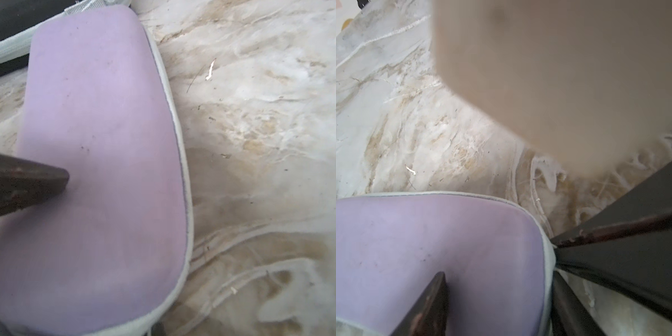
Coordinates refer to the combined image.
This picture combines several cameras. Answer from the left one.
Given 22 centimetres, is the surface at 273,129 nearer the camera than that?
Yes.
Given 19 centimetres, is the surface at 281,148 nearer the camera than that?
Yes.
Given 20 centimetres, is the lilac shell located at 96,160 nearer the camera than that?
Yes.
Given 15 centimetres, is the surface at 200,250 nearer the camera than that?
Yes.
